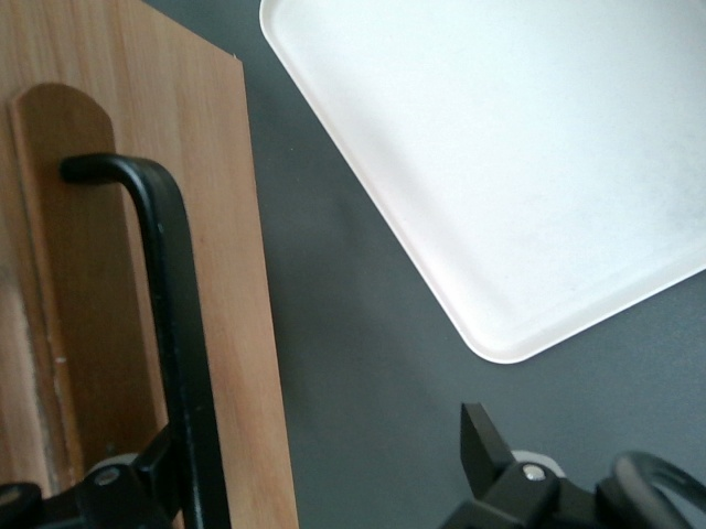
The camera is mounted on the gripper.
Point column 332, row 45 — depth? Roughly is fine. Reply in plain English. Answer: I'd say 14 in.
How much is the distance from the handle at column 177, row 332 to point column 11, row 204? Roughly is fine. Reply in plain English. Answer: Somewhere around 2 in.
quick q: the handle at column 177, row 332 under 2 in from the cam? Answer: no
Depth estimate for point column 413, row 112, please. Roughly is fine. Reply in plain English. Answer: It's about 14 in away.
